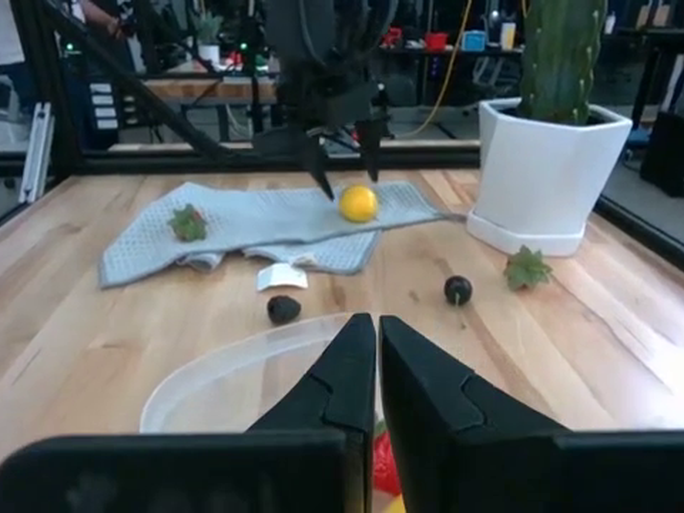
Operator: Report the depth value at the spot at pixel (362, 84). No need to be exact.
Robot: 44 centimetres
Operator: Pick the farther one: the spot at pixel (346, 214) or the spot at pixel (170, 403).
Robot: The spot at pixel (346, 214)
Operator: Which of the spot at pixel (483, 415) or the spot at pixel (280, 308) is the shorter distance from the camera?
Robot: The spot at pixel (483, 415)
